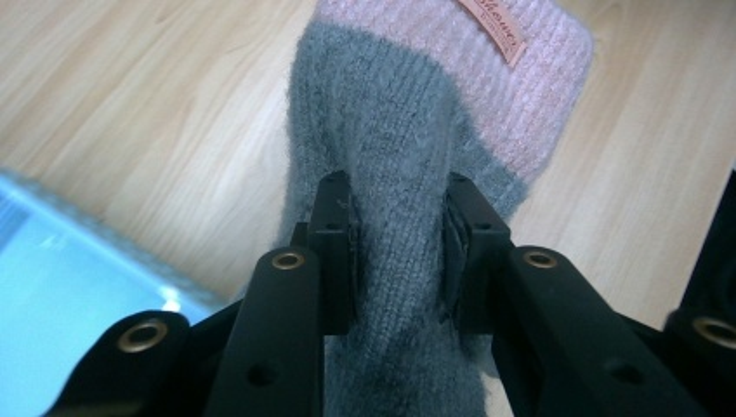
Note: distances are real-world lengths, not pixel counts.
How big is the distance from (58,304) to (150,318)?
24.2cm

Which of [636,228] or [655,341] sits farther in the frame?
[636,228]

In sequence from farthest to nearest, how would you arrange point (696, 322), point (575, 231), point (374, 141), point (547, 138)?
point (575, 231) > point (547, 138) > point (374, 141) > point (696, 322)

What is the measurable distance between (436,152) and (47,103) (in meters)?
0.32

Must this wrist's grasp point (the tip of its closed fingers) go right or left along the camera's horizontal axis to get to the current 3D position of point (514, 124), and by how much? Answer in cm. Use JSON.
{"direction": "right", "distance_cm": 3.7}

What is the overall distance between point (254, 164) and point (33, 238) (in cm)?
15.3

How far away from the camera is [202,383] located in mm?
62

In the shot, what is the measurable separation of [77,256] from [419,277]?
0.26 m

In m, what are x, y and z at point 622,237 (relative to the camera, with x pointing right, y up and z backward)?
(0.169, -0.019, -0.249)

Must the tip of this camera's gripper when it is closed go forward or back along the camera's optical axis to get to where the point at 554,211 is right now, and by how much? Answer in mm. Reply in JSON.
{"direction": "forward", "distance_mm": 141}

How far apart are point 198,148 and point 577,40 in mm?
235

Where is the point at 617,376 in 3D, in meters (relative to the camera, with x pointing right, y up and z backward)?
(0.034, -0.023, -0.051)

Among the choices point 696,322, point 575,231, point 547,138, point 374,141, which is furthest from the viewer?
point 575,231

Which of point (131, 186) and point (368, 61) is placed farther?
point (131, 186)

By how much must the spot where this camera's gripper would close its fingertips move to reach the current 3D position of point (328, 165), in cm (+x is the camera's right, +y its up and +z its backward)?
(-2.2, 1.5, -0.6)

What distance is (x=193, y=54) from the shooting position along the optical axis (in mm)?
282

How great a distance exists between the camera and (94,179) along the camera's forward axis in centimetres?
26.0

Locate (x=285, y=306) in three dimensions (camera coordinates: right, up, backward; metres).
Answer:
(-0.014, -0.016, -0.062)

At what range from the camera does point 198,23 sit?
28.8 centimetres

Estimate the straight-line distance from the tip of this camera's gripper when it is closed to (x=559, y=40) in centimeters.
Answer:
7.8

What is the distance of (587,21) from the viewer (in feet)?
0.94

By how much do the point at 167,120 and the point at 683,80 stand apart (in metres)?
0.38

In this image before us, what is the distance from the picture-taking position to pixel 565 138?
0.27 meters

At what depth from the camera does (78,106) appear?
0.27 metres

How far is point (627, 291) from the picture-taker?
241 millimetres

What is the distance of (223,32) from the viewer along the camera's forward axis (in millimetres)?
286

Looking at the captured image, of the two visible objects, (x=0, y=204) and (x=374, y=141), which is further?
(x=0, y=204)
